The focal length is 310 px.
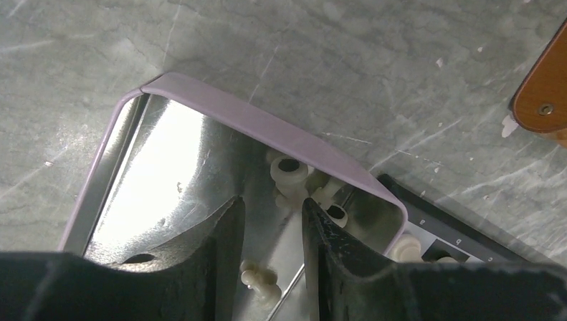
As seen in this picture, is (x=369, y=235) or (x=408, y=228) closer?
(x=369, y=235)

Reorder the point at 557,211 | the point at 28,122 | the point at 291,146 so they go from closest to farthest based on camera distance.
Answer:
the point at 291,146, the point at 28,122, the point at 557,211

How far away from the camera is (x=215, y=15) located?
13.1cm

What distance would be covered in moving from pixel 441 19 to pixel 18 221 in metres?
0.225

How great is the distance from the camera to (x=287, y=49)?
5.56 inches

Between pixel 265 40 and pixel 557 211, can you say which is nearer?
pixel 265 40

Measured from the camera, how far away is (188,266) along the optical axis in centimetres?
6.9

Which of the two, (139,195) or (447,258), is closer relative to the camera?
(139,195)

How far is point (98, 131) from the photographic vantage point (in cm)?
13.9

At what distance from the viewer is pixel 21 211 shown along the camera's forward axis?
146mm

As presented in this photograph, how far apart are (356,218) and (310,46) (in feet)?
0.289

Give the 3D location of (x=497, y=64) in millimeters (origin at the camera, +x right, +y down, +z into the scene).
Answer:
(114, -51, 162)

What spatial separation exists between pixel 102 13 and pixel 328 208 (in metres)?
0.134

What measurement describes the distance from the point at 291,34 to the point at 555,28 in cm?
14.1

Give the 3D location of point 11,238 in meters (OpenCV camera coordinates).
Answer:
(-0.132, 0.038, 0.149)

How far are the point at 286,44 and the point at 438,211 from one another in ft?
0.398

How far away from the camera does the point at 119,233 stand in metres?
0.155

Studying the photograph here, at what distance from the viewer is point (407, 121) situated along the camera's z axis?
6.49 inches

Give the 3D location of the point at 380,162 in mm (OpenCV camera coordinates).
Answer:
(54, 1, 171)

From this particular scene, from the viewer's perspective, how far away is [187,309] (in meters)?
0.063

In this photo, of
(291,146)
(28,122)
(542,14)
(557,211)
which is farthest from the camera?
(557,211)

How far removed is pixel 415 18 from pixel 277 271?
15.2 cm

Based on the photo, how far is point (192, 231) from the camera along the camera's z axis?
0.324ft
